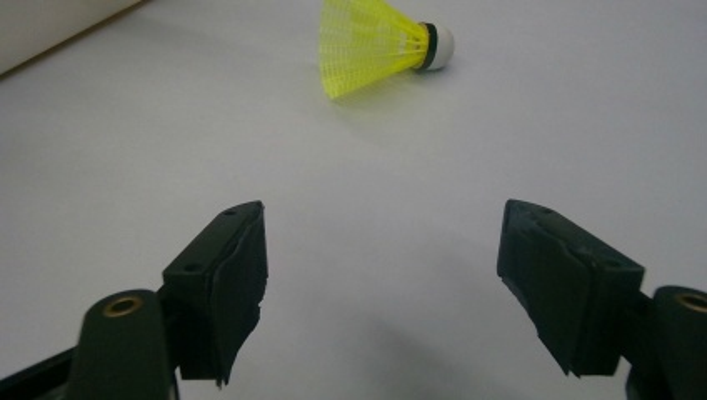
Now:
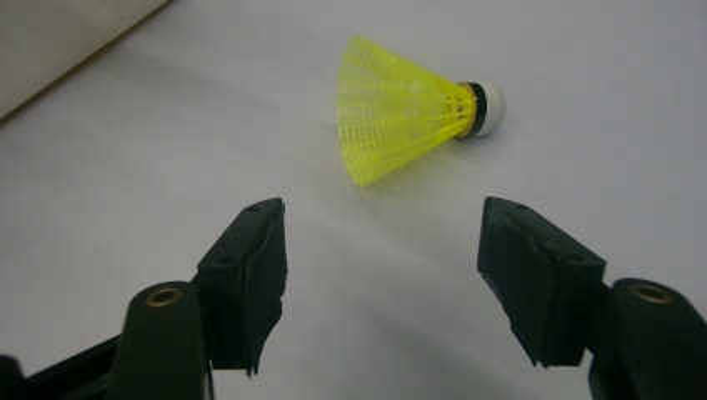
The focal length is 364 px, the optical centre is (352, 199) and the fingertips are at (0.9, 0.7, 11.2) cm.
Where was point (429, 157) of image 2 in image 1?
[393, 86]
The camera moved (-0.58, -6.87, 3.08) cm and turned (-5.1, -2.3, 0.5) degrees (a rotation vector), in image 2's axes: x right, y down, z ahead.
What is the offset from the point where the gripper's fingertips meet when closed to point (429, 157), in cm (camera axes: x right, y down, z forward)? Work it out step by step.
Match in image 1: (393, 86)
Lens distortion: small
Without the rotation = (393, 86) rotated by (5.1, 2.3, -0.5) degrees = (408, 48)
Shift in y = 48 - 157 = -109 px
Pixels from centre = 48 - 199 = -151 px
Depth = (focal length * move down - pixels from centre * move ahead) / shift = (364 * (-6.87) - (-151) * 3.08) / (-109) = (-2500.68 - (-465.08)) / (-109) = -2035.6 / (-109) = 18.7 cm
Right of the camera = (x - centre x) * depth / focal length = (429 - 352) * 18.7 / 364 = 4.0 cm
Down from the camera = (y - centre y) * depth / focal length = (157 - 199) * 18.7 / 364 = -2.2 cm
Offset = (right, down, depth) - fingertips = (4.0, -2.2, 18.7) - (0.9, 0.7, 11.2) = (3.1, -2.9, 7.5) cm
Between the fingers? no
